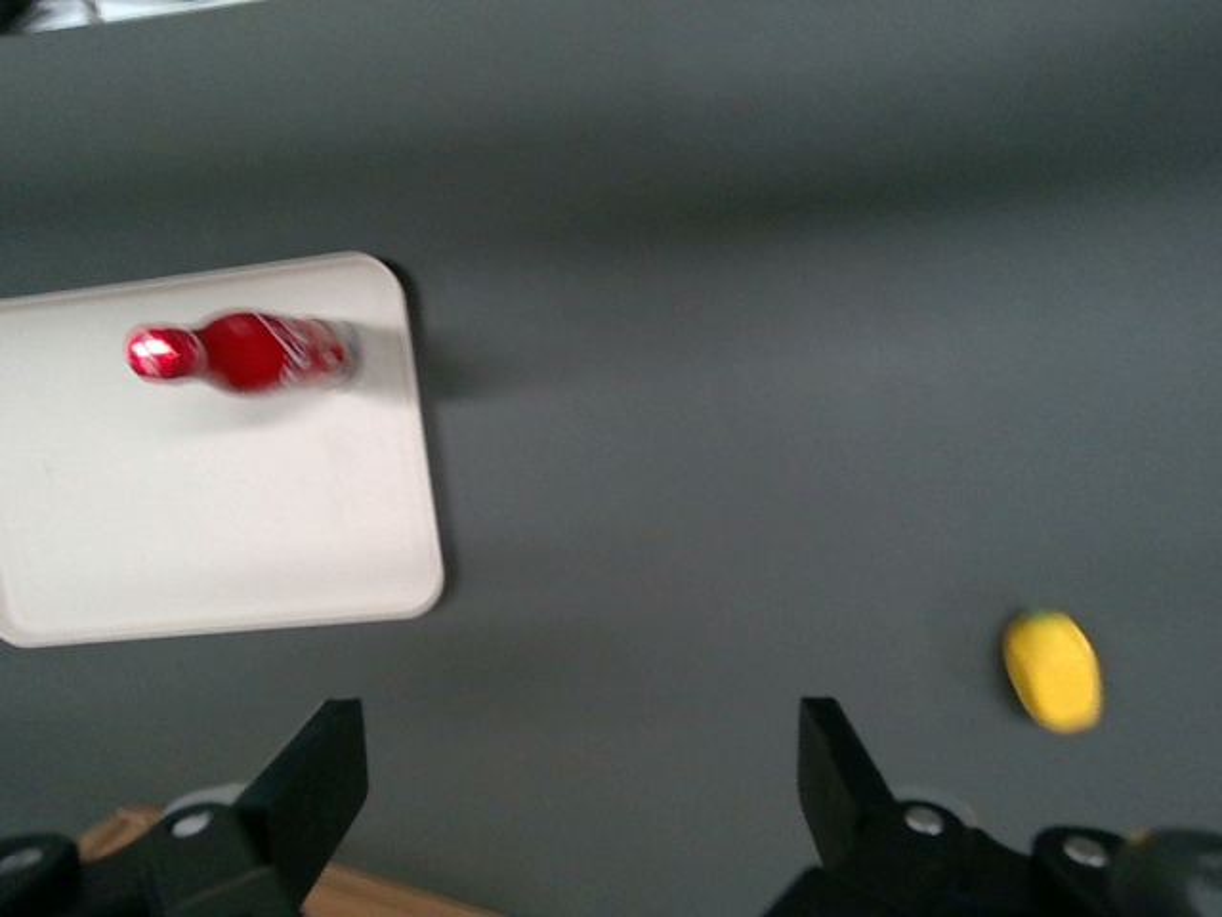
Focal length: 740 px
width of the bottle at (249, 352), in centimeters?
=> 4.6 cm
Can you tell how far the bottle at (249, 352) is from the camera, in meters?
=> 0.407 m
